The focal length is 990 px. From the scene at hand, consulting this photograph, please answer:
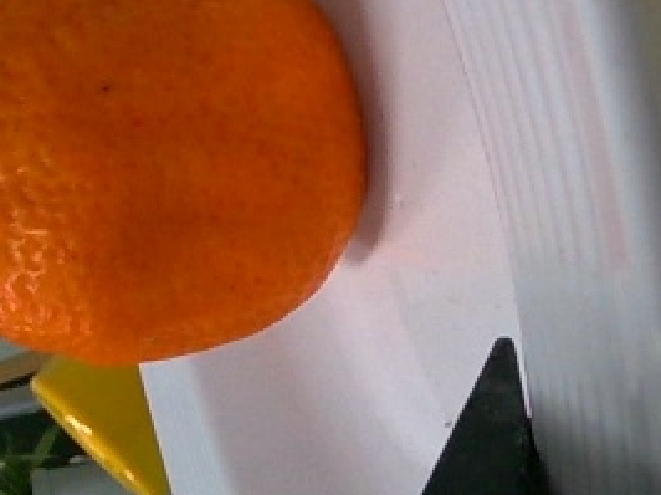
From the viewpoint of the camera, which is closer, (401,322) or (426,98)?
(426,98)

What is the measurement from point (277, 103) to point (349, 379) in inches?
2.57

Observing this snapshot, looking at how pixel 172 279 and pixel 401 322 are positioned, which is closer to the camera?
pixel 172 279

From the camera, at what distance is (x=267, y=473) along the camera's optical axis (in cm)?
20.8

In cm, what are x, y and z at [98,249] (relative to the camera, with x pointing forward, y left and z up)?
(14.4, 3.2, 0.0)

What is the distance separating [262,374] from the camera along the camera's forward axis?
0.213 m

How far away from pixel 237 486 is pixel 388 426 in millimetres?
43

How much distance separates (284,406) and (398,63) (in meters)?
0.086

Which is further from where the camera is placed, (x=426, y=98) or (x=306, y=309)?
(x=306, y=309)

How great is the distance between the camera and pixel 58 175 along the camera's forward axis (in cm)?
14.1

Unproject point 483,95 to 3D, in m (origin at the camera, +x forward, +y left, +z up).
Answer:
(0.076, -0.012, 0.012)

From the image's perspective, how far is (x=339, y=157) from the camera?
0.527 ft

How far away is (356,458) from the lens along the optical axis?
19.2cm

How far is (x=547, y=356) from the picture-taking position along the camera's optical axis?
0.255 feet

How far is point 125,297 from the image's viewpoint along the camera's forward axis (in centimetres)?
14.8

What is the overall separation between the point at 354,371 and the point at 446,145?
0.064 meters

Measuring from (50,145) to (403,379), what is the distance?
0.075 metres

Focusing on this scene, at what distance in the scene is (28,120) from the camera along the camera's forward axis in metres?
0.141

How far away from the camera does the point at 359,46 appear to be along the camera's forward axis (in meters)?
0.160

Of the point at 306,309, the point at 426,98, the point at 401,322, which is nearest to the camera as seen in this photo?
the point at 426,98

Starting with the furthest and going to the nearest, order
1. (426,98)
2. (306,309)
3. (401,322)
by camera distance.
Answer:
(306,309) → (401,322) → (426,98)

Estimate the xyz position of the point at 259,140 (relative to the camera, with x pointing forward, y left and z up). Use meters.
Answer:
(0.151, 0.010, 0.016)

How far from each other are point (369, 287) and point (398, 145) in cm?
3.4
